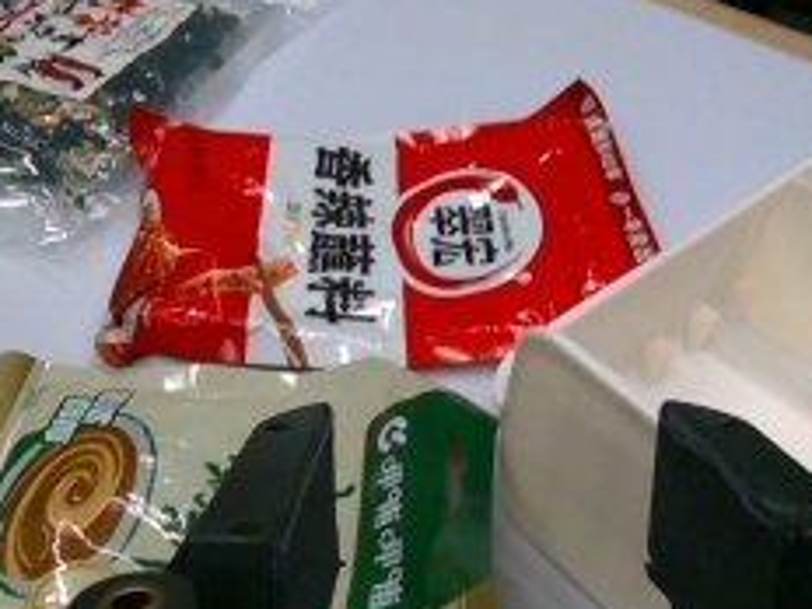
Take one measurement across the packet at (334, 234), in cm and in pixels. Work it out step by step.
Physical size ≈ 19.8 cm
Edges: (135, 247), (642, 215)
Size in the image = √((642 - 135)² + (247 - 215)²) = 508 px
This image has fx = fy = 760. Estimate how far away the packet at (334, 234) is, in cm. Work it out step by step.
Depth = focal length · physical size / size in the image = 760 · 19.8 / 508 = 29.6 cm
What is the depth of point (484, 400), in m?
0.269
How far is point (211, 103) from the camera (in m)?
0.386
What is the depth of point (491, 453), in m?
0.209
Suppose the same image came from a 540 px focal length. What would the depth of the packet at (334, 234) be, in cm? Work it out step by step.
Depth = focal length · physical size / size in the image = 540 · 19.8 / 508 = 21.0 cm
